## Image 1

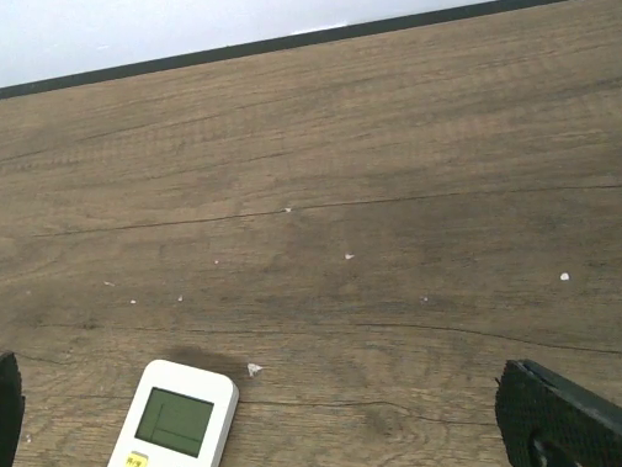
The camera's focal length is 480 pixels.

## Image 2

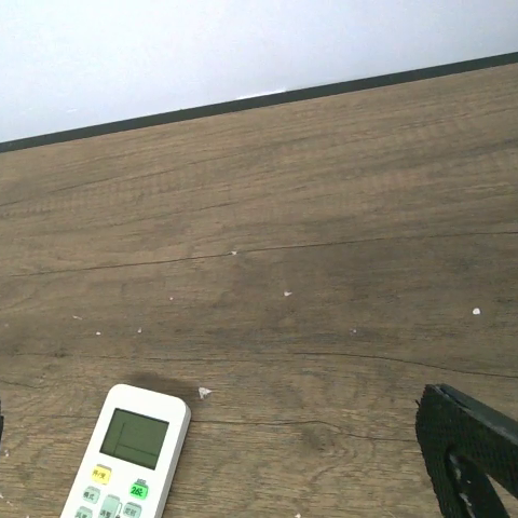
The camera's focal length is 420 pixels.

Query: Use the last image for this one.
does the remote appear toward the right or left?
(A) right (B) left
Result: (B)
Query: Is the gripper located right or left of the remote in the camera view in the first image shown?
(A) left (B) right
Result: (B)
